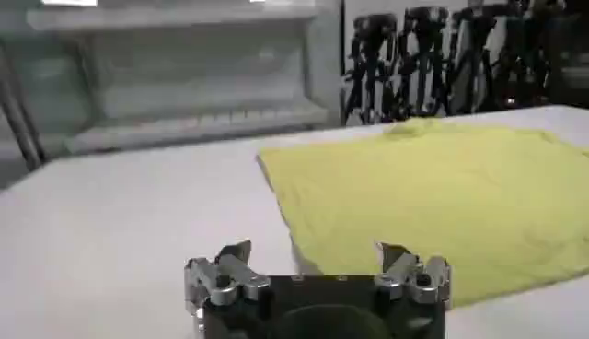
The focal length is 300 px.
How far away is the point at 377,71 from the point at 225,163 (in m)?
0.922

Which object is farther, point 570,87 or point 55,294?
point 570,87

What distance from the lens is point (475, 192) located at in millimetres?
376

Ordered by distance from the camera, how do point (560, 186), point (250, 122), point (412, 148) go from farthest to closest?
point (250, 122)
point (412, 148)
point (560, 186)

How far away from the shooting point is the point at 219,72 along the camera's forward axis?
53.48 inches

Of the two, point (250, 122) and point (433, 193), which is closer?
point (433, 193)

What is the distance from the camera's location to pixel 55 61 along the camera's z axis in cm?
104.5

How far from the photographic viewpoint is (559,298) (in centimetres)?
22.2

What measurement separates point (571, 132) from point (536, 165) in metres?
0.229

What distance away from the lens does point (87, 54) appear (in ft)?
4.003

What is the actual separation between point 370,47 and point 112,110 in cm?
112.9

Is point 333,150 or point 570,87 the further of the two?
point 570,87

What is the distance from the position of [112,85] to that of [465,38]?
1627mm

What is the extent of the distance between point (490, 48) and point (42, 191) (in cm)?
170.9

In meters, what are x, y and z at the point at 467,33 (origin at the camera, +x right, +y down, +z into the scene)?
(0.805, -0.651, 1.406)

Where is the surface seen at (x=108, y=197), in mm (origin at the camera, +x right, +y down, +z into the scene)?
(-268, 35, 431)

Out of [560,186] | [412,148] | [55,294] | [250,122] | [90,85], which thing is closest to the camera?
[55,294]

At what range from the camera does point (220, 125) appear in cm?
105.9

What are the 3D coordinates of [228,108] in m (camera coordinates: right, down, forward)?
(-0.280, -0.272, 1.273)

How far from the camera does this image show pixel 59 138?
98.1cm

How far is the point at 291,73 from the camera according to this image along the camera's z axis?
1.426 meters

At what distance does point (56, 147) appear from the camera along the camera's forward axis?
0.960 metres

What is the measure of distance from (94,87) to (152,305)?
1.336 metres
